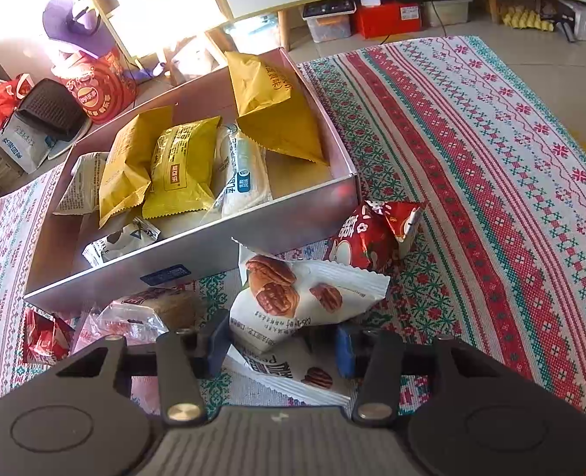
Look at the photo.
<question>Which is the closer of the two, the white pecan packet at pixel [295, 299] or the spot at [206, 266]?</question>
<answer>white pecan packet at pixel [295, 299]</answer>
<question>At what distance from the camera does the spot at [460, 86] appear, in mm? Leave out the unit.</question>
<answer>252</answer>
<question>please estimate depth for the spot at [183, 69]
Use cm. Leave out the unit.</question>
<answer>104.2</answer>
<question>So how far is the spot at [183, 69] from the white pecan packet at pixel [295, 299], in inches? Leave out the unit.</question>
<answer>47.3</answer>
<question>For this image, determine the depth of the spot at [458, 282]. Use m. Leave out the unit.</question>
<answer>0.160</answer>
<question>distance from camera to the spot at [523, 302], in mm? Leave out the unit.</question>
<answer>143</answer>
